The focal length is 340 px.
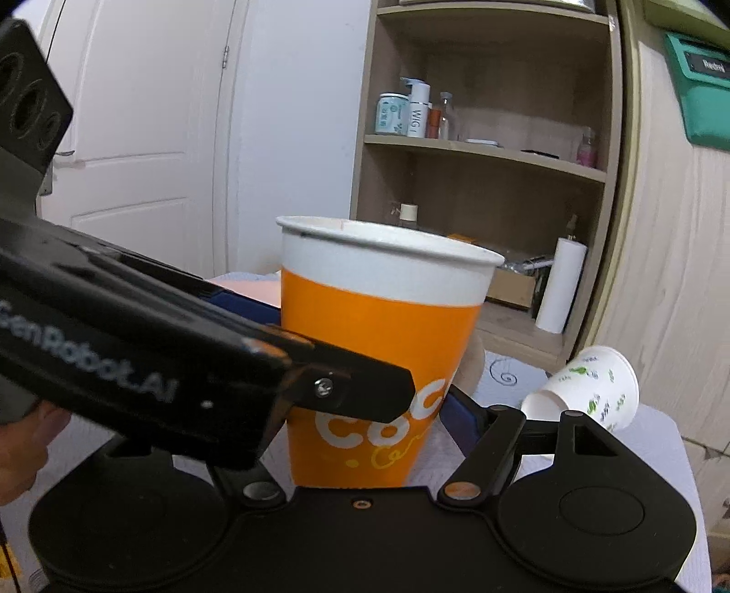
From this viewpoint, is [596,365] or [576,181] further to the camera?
[576,181]

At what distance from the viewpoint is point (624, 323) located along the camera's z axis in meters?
0.405

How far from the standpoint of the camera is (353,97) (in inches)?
37.82

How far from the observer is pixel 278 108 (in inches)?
44.22

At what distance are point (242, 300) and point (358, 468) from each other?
0.091 meters

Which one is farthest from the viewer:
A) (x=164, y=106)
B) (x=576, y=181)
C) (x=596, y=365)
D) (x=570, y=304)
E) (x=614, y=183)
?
(x=164, y=106)

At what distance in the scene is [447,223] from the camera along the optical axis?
2.811 ft

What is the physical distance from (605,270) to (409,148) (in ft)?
1.522

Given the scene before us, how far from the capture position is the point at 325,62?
3.144ft

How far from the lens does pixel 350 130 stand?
100.9 centimetres

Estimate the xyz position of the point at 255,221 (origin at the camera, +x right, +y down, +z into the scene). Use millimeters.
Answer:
(-442, -414, 1369)

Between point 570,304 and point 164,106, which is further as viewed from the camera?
point 164,106

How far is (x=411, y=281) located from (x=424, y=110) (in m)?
0.659

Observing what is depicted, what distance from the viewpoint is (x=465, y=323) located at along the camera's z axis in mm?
100

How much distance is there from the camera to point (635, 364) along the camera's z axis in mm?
406

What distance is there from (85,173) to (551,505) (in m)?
1.314

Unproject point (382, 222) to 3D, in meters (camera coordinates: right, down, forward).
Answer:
(0.052, -0.222, 0.771)

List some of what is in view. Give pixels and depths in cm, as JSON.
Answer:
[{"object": "white floral paper cup", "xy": [588, 392], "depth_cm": 18.7}]
